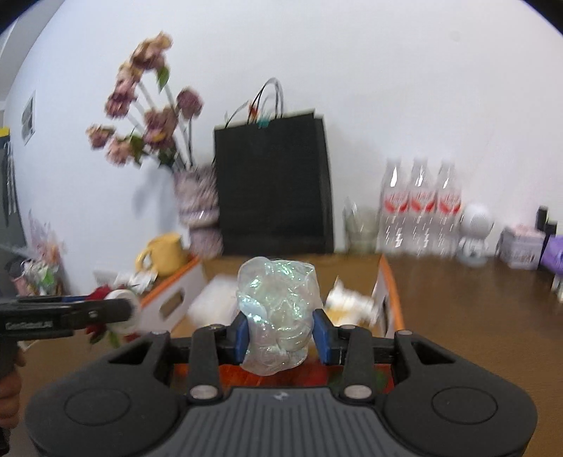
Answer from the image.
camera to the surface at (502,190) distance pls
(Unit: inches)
About 17.8 inches
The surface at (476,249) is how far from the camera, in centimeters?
About 48.1 centimeters
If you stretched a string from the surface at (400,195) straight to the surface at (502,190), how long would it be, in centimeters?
About 28.6 centimeters
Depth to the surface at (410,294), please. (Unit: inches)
About 16.3 inches
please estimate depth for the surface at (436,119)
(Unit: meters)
About 0.461 meters
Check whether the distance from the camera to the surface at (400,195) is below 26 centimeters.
Nope
